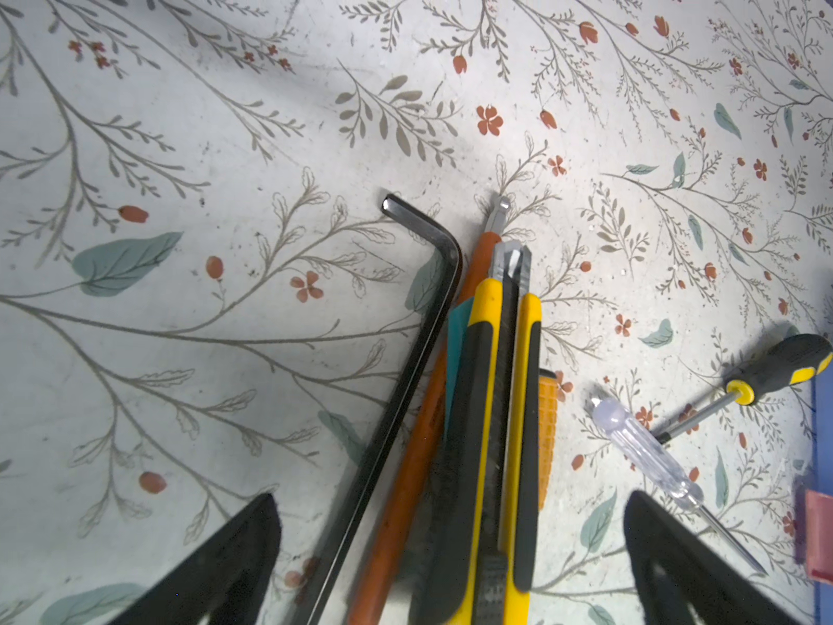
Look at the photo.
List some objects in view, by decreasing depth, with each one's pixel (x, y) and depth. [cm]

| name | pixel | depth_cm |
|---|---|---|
| yellow black screwdriver | [796, 359] | 22.1 |
| clear handle screwdriver | [620, 426] | 17.5 |
| orange pen | [378, 572] | 13.3 |
| yellow black utility knife | [482, 546] | 11.7 |

